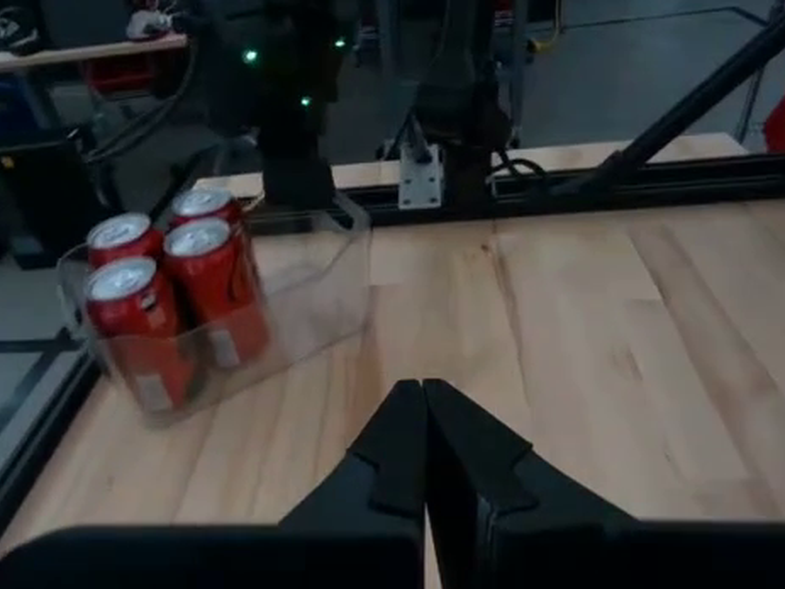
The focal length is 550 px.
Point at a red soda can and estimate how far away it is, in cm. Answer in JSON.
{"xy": [128, 289], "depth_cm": 40.4}
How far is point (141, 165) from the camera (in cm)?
321.5
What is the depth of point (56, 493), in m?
0.423
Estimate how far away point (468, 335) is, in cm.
50.0
